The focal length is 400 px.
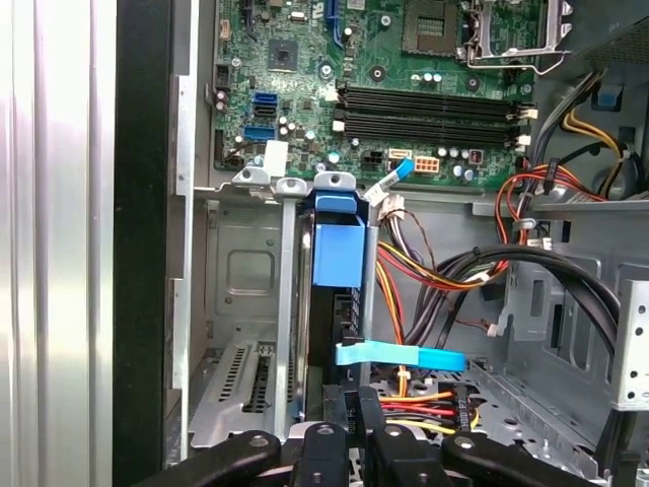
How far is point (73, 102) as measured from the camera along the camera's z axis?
30.2cm

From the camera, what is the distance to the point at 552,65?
297 millimetres

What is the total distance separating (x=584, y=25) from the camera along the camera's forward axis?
0.895 ft

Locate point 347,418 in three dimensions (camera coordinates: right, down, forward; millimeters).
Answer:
(8, 58, 137)

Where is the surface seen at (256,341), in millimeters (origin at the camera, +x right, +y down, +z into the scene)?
(-55, 75, 324)

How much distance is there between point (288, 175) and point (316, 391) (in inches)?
6.88

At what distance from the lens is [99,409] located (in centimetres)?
32.6

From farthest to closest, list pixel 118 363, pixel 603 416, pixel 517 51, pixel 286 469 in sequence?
1. pixel 517 51
2. pixel 603 416
3. pixel 118 363
4. pixel 286 469

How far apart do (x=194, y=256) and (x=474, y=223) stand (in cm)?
22.2

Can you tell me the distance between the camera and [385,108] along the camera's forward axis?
0.30m

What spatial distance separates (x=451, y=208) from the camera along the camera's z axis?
32.8cm

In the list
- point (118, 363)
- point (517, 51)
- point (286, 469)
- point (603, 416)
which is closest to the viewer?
point (286, 469)

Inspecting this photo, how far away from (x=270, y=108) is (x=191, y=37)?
0.483 feet

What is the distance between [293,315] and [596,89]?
0.32m

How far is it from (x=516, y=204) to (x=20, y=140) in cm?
38.7

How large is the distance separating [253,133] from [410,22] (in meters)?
0.15

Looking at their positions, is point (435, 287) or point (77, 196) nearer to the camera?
point (435, 287)

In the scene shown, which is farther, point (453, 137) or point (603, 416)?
point (453, 137)

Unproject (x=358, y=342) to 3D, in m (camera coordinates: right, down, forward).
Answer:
(0.014, 0.039, 0.169)

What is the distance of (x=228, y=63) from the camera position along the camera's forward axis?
292 millimetres

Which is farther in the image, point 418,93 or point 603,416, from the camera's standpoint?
point 418,93

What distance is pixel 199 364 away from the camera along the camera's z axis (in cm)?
27.5

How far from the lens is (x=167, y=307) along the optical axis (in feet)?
0.50
